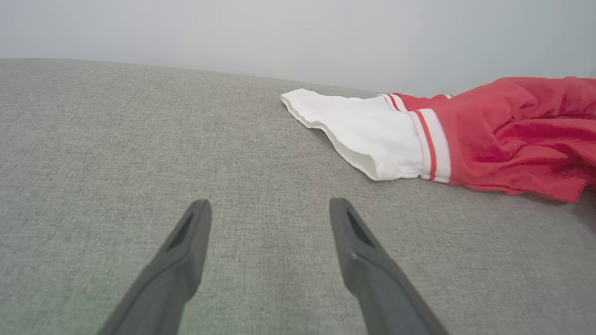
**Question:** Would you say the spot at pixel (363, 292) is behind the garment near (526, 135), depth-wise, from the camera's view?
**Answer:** Nope

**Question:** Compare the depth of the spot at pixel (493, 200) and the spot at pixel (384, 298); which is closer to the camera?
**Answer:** spot at pixel (384, 298)

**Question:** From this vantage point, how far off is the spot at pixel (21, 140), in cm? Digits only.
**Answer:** 19.4

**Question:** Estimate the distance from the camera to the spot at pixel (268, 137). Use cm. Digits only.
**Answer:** 23.5

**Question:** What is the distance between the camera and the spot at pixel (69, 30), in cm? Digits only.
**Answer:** 42.0

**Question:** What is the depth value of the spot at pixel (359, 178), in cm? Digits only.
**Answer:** 21.5

